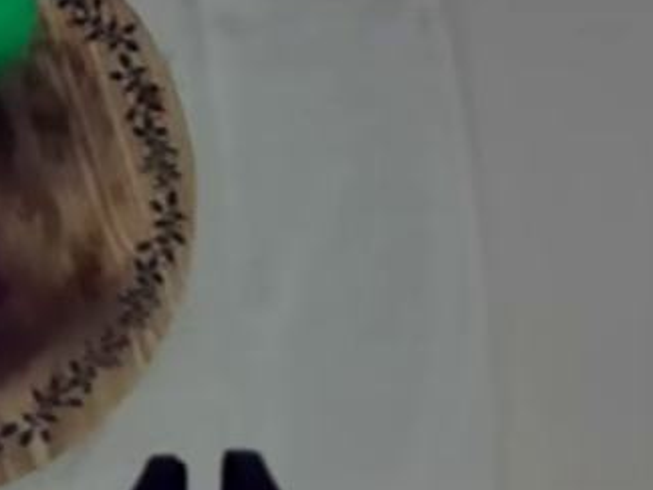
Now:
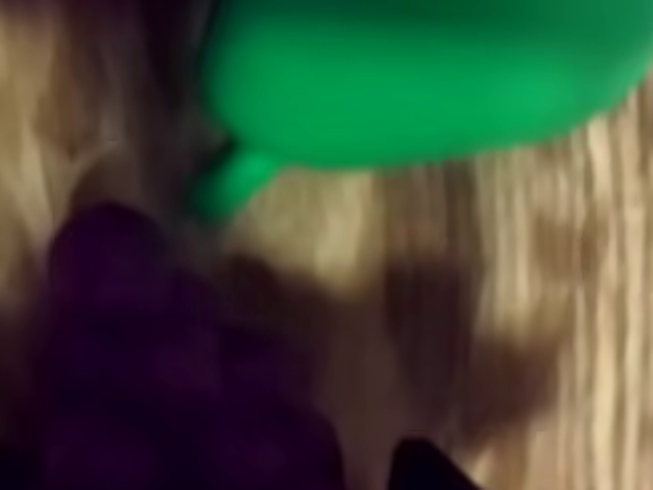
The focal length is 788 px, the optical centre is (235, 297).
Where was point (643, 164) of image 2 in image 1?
[78, 81]
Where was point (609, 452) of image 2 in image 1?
[100, 205]
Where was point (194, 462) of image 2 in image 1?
out of view
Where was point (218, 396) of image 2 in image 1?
out of view
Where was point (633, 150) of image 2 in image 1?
[71, 77]
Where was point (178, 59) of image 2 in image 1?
out of view
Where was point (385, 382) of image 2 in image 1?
out of view
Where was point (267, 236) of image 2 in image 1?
out of view
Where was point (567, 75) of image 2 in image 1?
out of view
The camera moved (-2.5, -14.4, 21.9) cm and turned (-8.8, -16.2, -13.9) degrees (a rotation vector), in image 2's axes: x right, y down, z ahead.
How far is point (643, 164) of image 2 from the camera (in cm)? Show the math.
In image 1: (78, 81)
Lens distortion: too large to triangulate
Depth: about 15.0 cm
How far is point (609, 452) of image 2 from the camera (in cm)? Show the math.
In image 1: (100, 205)
Lens distortion: too large to triangulate
Depth: about 16.5 cm
